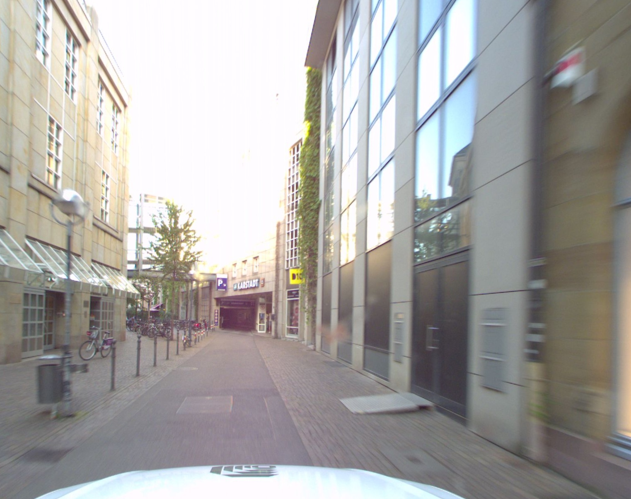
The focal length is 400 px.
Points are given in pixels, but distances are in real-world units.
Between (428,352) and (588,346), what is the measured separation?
10.0 ft

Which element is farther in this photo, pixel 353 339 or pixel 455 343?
pixel 353 339

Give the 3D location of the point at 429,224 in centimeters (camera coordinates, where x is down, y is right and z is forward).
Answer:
(-38, 189, 779)

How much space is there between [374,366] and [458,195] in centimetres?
467

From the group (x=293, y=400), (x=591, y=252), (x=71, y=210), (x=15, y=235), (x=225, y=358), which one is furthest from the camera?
(x=225, y=358)

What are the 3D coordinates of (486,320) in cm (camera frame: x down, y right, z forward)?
(90, 202, 536)

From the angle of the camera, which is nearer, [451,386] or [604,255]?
[604,255]

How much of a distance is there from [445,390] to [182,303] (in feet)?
169

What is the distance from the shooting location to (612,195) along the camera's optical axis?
4.35 m

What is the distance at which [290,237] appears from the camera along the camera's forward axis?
88.2 ft

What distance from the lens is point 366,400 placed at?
22.8 ft

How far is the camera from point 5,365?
947 centimetres

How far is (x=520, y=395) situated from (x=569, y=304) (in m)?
1.07

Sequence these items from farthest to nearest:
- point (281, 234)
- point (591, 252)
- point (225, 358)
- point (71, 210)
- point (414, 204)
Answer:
point (281, 234)
point (225, 358)
point (414, 204)
point (71, 210)
point (591, 252)

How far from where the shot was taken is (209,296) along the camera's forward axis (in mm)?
42234

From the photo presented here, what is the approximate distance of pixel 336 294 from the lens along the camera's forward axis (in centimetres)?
1387

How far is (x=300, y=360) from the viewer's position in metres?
13.2

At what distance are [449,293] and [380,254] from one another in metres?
3.29

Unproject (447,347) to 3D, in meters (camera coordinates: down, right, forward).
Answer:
(1.47, 1.89, 6.35)

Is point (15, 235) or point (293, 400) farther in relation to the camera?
point (15, 235)

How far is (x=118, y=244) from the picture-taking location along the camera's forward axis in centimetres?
2001

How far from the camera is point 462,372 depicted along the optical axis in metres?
5.87

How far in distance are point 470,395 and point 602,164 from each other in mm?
2888
